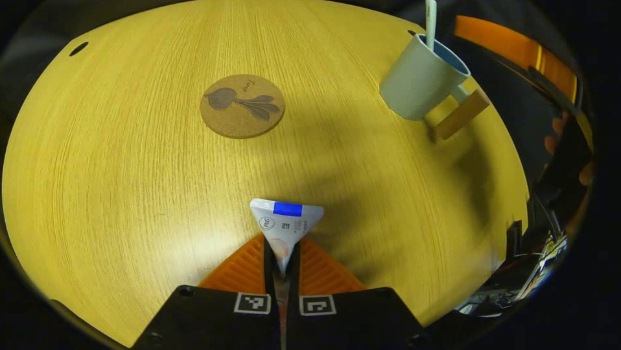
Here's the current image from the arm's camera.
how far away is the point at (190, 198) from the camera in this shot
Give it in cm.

14.6

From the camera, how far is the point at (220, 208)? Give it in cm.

15.1

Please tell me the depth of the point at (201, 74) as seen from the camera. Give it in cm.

18.4

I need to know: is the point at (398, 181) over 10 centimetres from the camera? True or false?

True

